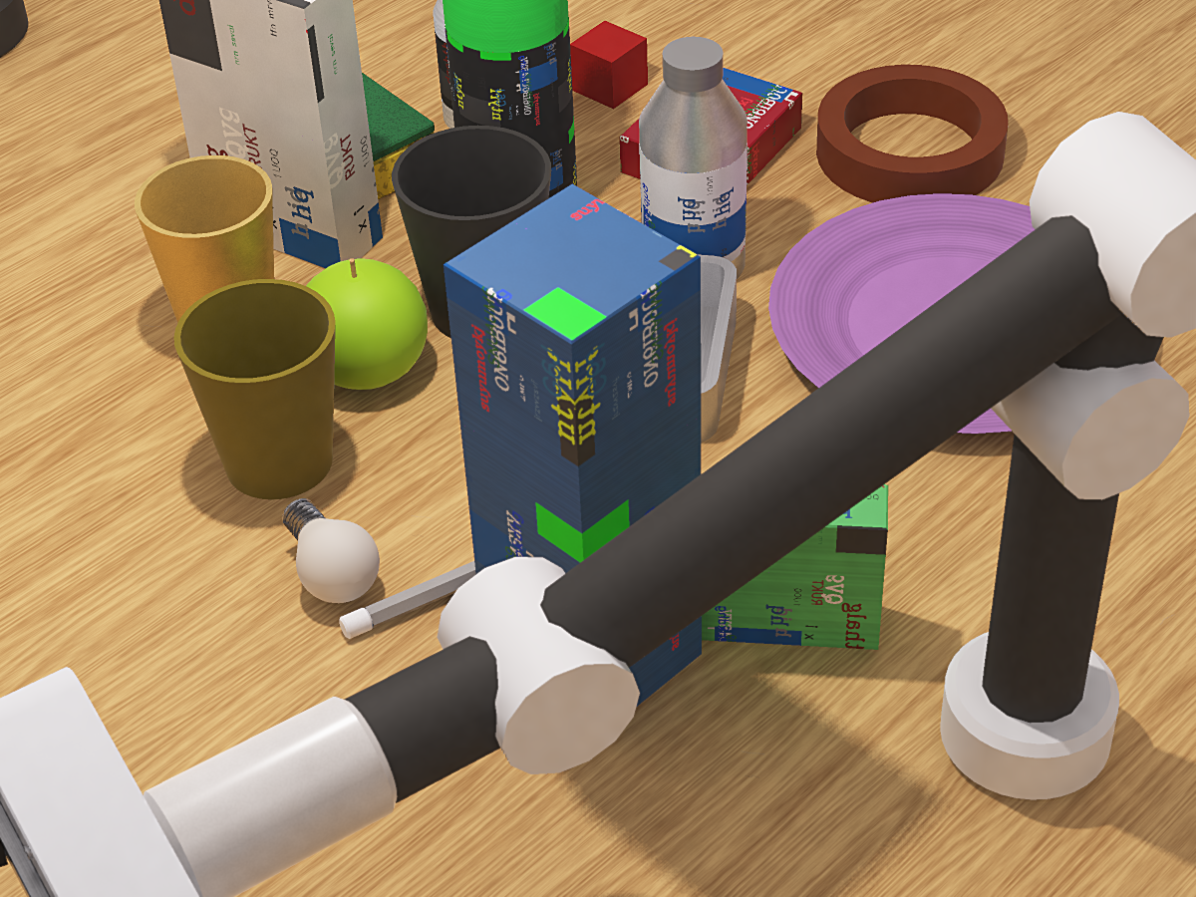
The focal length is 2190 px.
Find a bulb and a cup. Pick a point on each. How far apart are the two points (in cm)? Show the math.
Bulb: pixel (331, 553), depth ≈ 97.4 cm
Cup: pixel (206, 209), depth ≈ 112.3 cm
Gap in the image plane ≈ 18.8 cm
Depth gap = 112.3 − 97.4 = 14.9 cm
Distance = √(gap in the image plane² + depth gap²) = √(18.8² + 14.9²) = 24.0 cm
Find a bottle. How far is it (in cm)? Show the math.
Position in the image: (695, 154)
Opposite edges: (640, 157), (746, 157)
Size in the image = 746 − 640 = 106 px
True size ≈ 5.3 cm
Distance from the camera = focal length × true size / size in the image = 2190 × 5.3 / 106 = 109.5 cm
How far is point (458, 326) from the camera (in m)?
0.833
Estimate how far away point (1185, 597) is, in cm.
98.4
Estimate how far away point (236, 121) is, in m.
1.141
